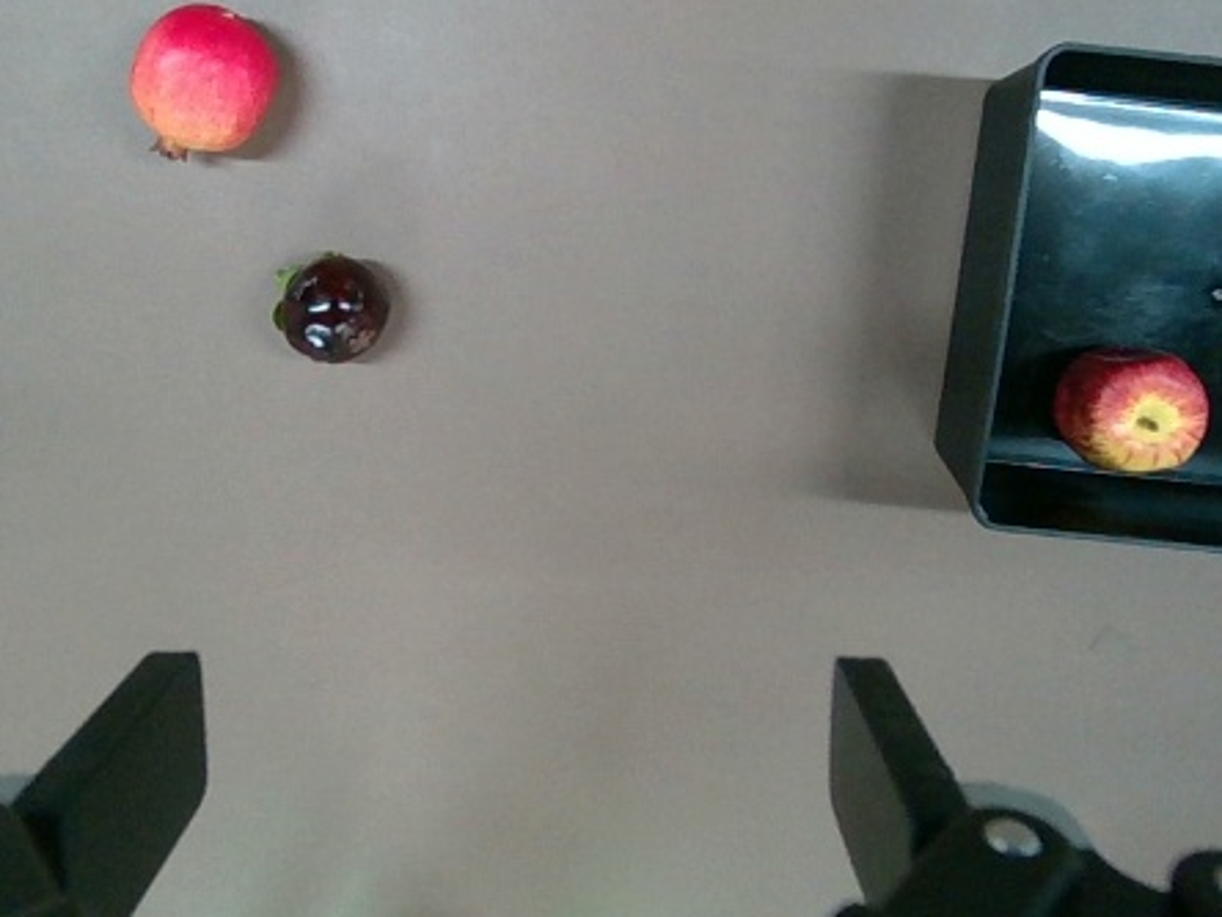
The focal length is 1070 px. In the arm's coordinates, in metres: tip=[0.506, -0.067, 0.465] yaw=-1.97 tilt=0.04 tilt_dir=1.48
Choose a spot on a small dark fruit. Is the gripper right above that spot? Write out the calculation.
Small dark fruit: pixel (334, 309)
Going straight down, the gripper lands at: (598, 334)
Error right in the picture ≈ -0.144 m
Error up in the picture ≈ 0.022 m
Picture right, in the arm's axes = (cos(yaw), sin(yaw)) = (cos(-1.97), sin(-1.97)) = (-0.389, -0.921)
Picture up, in the arm's axes = (-sin(yaw), cos(yaw)) = (0.921, -0.389)
Move = error right × picture right + error up × picture up = -0.144 × (-0.389, -0.921) + 0.022 × (0.921, -0.389) = (0.076, 0.124) m
Target = tip + move = (0.506, -0.067) + (0.076, 0.124) = (0.582, 0.057) m
Distance to move = √(0.076² + 0.124²) = 0.145 m
Lined up (within 0.02 m)? 0.145 ≥ 0.02, so no
